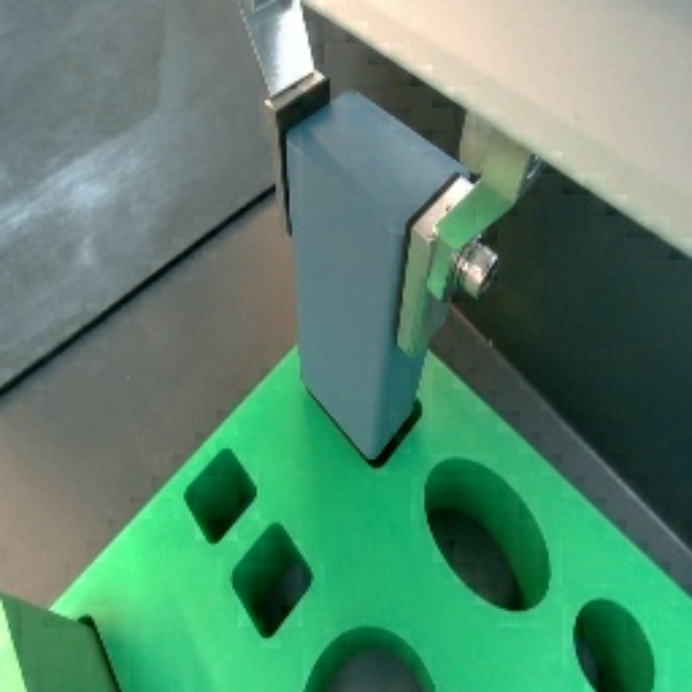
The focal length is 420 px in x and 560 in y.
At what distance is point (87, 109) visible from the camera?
0.309 metres

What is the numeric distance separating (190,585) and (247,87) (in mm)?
293

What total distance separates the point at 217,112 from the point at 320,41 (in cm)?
9.3

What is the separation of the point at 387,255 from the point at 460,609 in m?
0.112

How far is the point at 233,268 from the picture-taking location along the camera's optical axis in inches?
12.79

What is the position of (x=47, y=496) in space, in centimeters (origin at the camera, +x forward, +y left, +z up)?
(25.8, 18.0, -7.0)

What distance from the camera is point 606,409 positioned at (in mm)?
223

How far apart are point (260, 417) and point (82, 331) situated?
18.5 cm

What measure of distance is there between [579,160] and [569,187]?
0.541 feet

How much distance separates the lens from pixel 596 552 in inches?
6.56

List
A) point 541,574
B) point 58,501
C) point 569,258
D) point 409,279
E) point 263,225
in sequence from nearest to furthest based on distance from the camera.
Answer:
1. point 409,279
2. point 541,574
3. point 569,258
4. point 58,501
5. point 263,225

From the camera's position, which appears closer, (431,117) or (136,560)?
(136,560)

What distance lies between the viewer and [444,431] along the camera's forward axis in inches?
7.74

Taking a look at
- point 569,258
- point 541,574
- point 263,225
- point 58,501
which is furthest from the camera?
point 263,225

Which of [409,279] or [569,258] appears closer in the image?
[409,279]

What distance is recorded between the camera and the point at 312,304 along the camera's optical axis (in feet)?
0.527

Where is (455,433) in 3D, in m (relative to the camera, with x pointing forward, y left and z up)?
(0.196, -0.054, -0.031)

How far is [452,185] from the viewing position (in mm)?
117

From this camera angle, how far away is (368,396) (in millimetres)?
161

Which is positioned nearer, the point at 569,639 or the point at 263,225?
the point at 569,639

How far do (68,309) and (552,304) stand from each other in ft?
1.062

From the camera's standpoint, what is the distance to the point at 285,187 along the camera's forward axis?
0.457ft

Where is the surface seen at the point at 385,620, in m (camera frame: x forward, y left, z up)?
(0.164, -0.018, -0.081)
